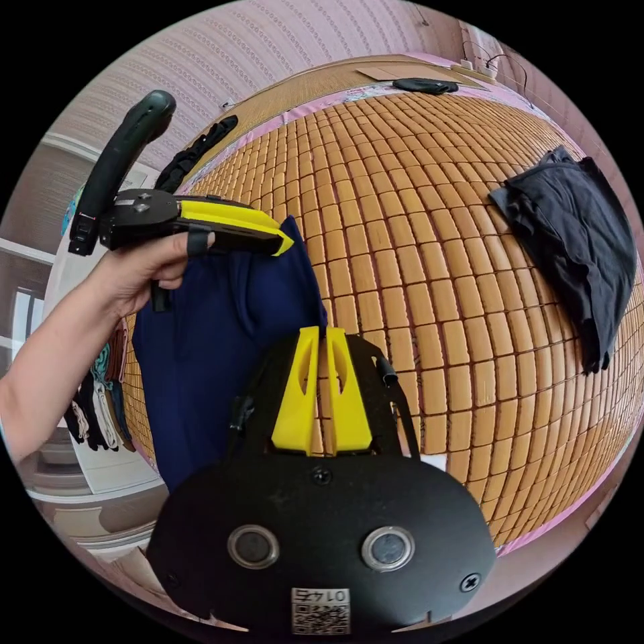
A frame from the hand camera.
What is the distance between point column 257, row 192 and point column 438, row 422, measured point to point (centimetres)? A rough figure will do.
approx 38 centimetres
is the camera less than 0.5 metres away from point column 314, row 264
yes
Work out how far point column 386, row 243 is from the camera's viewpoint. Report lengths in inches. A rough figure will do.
Roughly 7 inches.
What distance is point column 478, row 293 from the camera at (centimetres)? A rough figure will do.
Close to 13 centimetres.
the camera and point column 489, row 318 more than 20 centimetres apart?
no
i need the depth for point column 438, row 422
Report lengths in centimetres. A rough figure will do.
Close to 13 centimetres.
